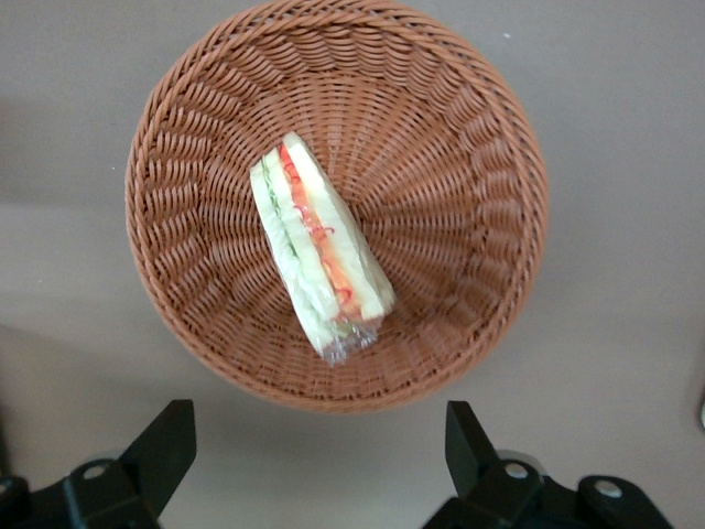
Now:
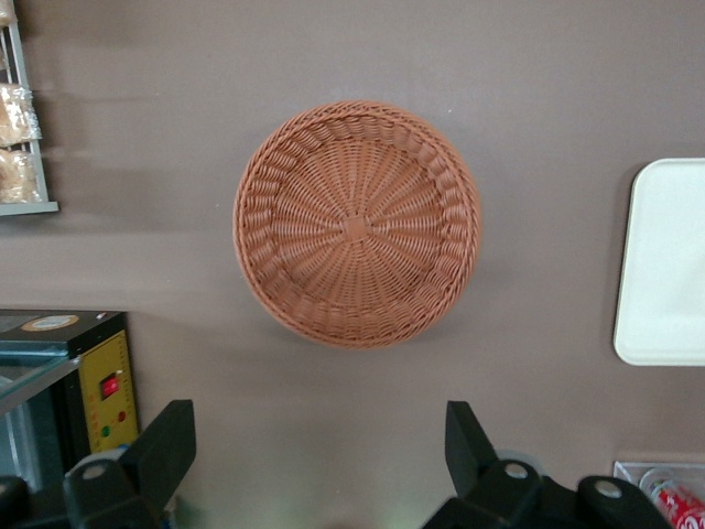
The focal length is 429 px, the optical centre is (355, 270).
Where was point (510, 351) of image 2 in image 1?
[550, 414]
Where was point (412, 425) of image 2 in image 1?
[399, 500]
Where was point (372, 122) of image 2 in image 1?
[375, 42]
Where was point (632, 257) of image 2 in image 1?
out of view
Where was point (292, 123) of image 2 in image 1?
[228, 31]
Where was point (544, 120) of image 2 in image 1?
[665, 63]
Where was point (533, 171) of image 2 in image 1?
[630, 150]
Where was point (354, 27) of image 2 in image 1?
out of view
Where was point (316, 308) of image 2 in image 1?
[267, 340]
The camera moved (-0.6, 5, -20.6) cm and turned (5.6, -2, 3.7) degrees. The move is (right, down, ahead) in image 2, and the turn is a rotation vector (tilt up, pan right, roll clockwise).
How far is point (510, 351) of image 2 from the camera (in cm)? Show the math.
In image 1: (550, 414)
Lens distortion: small
Without the rotation = (550, 414) rotated by (-5.6, 2, -3.7) degrees = (587, 451)
Disparity in y = 451 - 351 = 100 px
Pixels from centre = 451 - 270 = 181 px
Depth = (focal length × move down - pixels from centre × move ahead) / disparity = (429 × 5 - 181 × (-20.6)) / 100 = (2145 - (-3728.6)) / 100 = 5873.6 / 100 = 58.7 cm
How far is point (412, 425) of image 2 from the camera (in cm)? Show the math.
In image 1: (399, 500)
Lens distortion: small
Without the rotation = (399, 500) rotated by (-5.6, 2, -3.7) degrees = (434, 554)
Disparity in y = 554 - 425 = 129 px
Pixels from centre = 554 - 270 = 284 px
Depth = (focal length × move down - pixels from centre × move ahead) / disparity = (429 × 5 - 284 × (-20.6)) / 129 = (2145 - (-5850.4)) / 129 = 7995.4 / 129 = 62.0 cm
